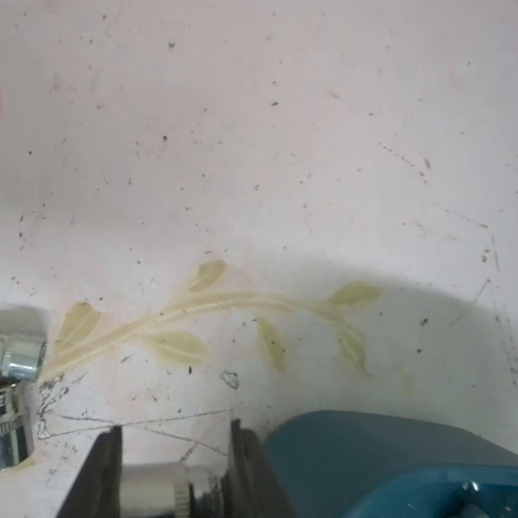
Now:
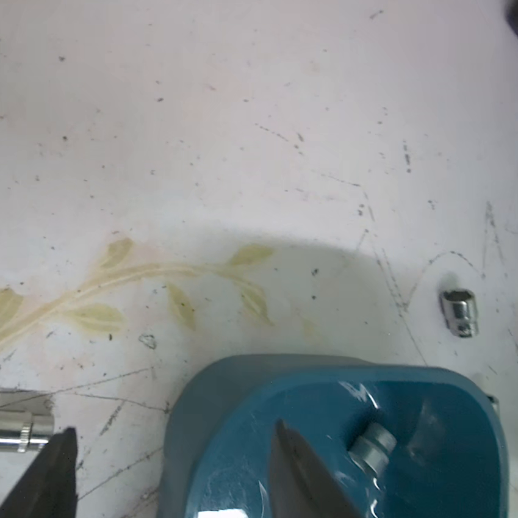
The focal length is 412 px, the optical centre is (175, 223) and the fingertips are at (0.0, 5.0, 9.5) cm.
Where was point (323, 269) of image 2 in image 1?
[433, 320]
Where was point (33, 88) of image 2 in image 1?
[136, 76]
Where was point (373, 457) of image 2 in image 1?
out of view
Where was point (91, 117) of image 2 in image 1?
[196, 116]
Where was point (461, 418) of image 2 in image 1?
out of view
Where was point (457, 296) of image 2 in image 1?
out of view
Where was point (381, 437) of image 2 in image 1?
out of view
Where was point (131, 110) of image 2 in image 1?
[241, 112]
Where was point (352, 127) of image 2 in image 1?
[487, 158]
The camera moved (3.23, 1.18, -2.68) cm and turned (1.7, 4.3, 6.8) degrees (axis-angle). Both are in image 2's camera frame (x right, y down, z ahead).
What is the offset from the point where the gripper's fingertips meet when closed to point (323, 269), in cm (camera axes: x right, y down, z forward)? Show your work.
In image 1: (433, 320)
Lens distortion: small
Without the rotation = (433, 320) rotated by (-1.7, -4.3, -6.8) degrees = (403, 300)
Disparity in x = 403 - 323 = 80 px
Pixels from centre = 403 - 175 = 228 px
Depth = (focal length * move right - pixels from centre * move ahead) / disparity = (412 * 3.23 - 228 * (-2.68)) / 80 = (1330.76 - (-611.04)) / 80 = 1941.8 / 80 = 24.3 cm
Right of the camera ~ 8.7 cm
Down from the camera ~ 2.5 cm
From the fingertips = (right, down, depth) - fingertips = (8.7, 2.5, 24.3) - (0.0, 5.0, 9.5) = (8.7, -2.5, 14.8) cm
If I closed now, would that point be between the fingertips? no
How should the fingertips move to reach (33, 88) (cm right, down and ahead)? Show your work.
In image 1: (136, 76)
Lens distortion: small
Without the rotation = (136, 76) rotated by (-1.7, -4.3, -6.8) degrees = (89, 95)
Disparity in x = 89 - 33 = 56 px
Pixels from centre = 89 - 175 = -86 px
Depth = (focal length * move right - pixels from centre * move ahead) / disparity = (412 * 3.23 - (-86) * (-2.68)) / 56 = (1330.76 - 230.48) / 56 = 1100.28 / 56 = 19.6 cm
Right of the camera ~ -6.7 cm
Down from the camera ~ -6.0 cm
From the fingertips = (right, down, depth) - fingertips = (-6.7, -6.0, 19.6) - (0.0, 5.0, 9.5) = (-6.7, -11.0, 10.1) cm
If I closed now, would that point be between the fingertips? no
